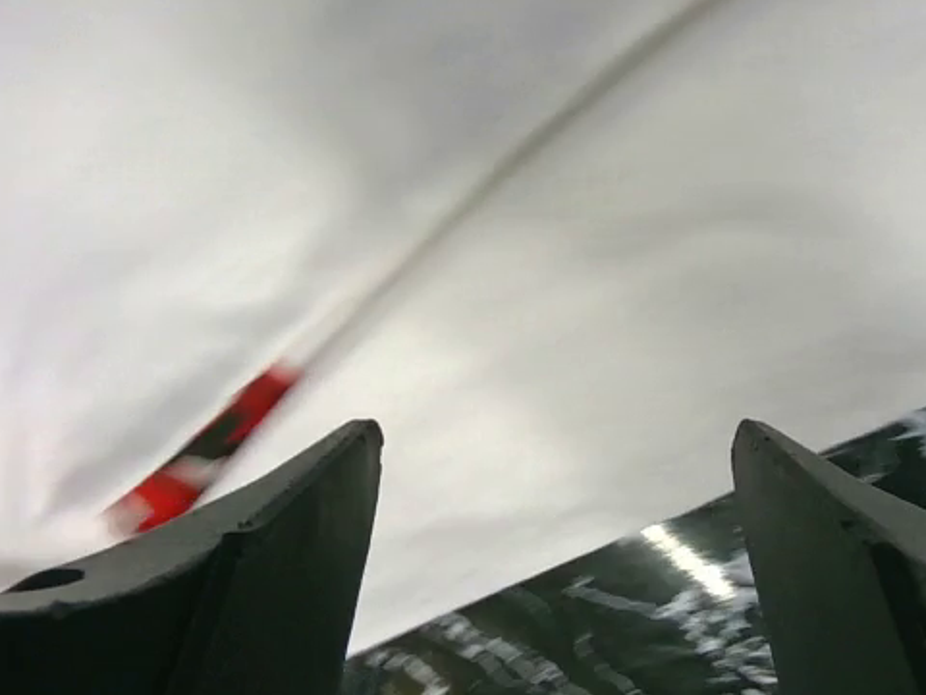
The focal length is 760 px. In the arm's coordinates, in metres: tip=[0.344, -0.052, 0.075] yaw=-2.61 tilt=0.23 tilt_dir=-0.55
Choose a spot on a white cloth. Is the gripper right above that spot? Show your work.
White cloth: at (228, 85)
Where the gripper would land: (584, 250)
Offset right in the picture ~ -0.085 m
Offset up in the picture ~ 0.045 m
Picture right, in the arm's axes = (cos(yaw), sin(yaw)) = (cos(-2.61), sin(-2.61)) = (-0.862, -0.507)
Picture up, in the arm's axes = (-sin(yaw), cos(yaw)) = (0.507, -0.862)
Move = offset right * picture right + offset up * picture up = -0.085 * (-0.862, -0.507) + 0.045 * (0.507, -0.862) = (0.096, 0.004) m
Target = tip + move = (0.344, -0.052) + (0.096, 0.004) = (0.440, -0.048) m
Length of the move = sqrt(0.096**2 + 0.004**2) = 0.096 m
Lined up (within 0.02 m)? 0.096 >= 0.02, so no
